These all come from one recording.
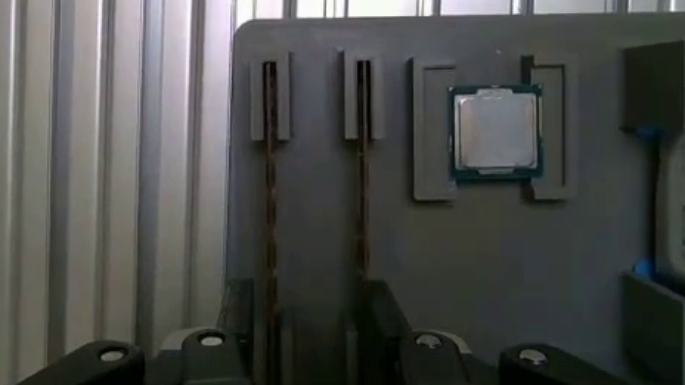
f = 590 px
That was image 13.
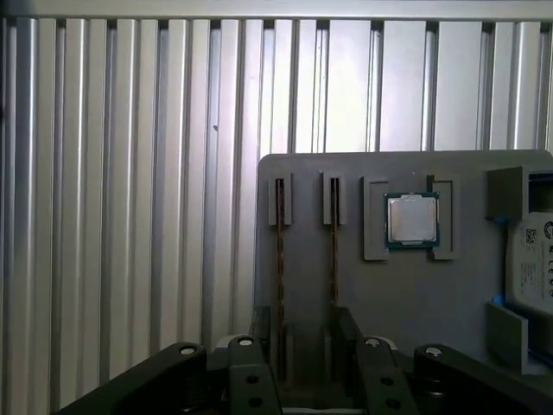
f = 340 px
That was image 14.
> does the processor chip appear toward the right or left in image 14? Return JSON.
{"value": "right"}
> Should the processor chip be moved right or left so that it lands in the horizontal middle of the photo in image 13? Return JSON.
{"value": "left"}
